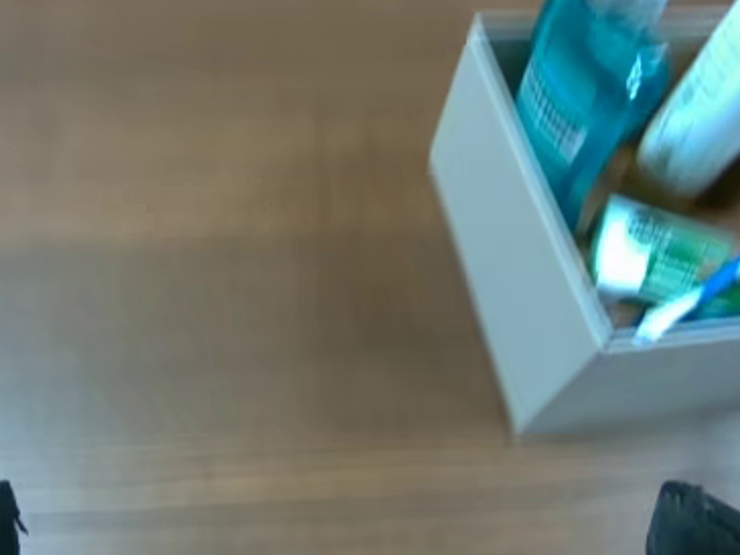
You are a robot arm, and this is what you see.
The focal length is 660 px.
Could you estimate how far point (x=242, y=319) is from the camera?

about 13.3 in

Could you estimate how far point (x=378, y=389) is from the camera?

about 12.9 in

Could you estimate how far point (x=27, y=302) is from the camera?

about 12.8 in

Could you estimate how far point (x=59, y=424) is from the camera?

about 11.6 in

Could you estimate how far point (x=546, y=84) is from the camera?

about 12.7 in

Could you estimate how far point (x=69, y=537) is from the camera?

about 10.7 in

